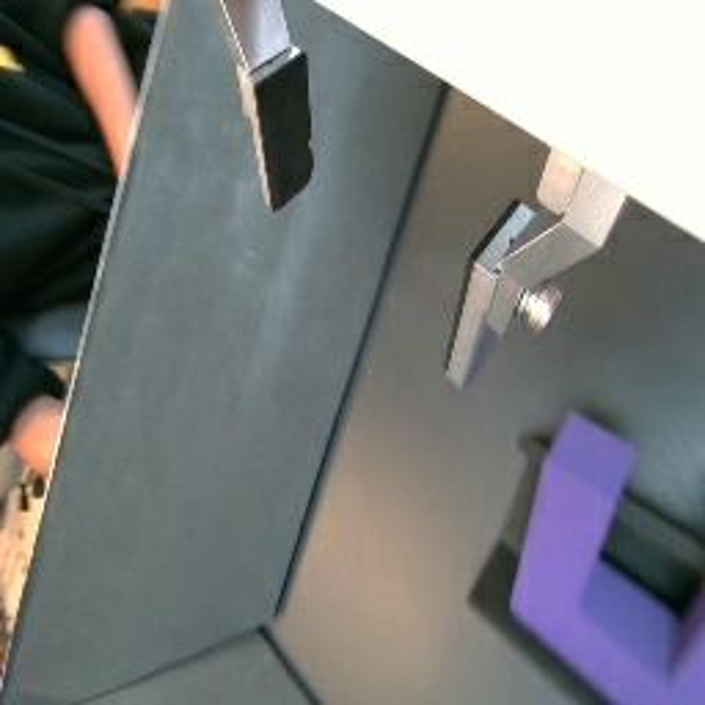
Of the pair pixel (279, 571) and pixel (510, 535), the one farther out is pixel (279, 571).
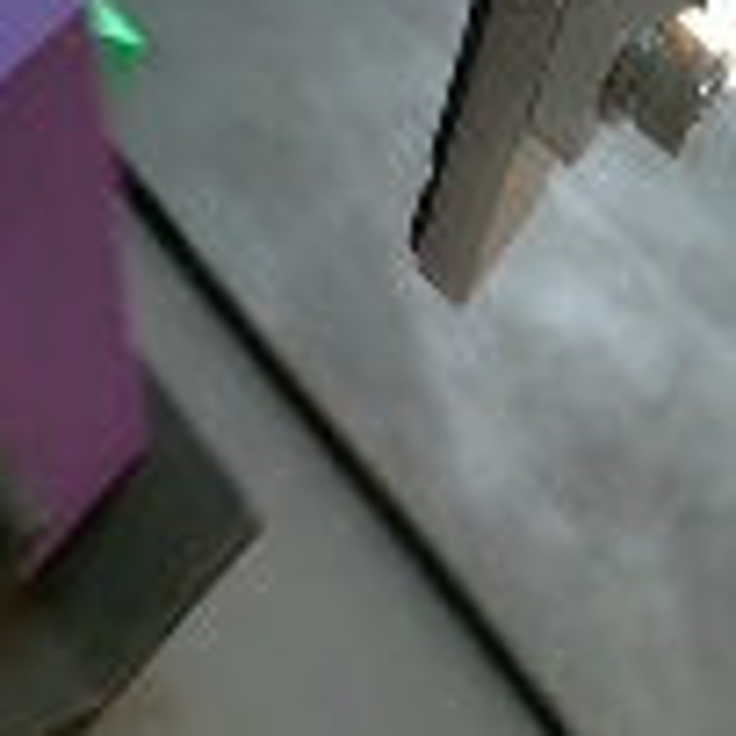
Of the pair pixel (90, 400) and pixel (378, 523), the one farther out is pixel (378, 523).
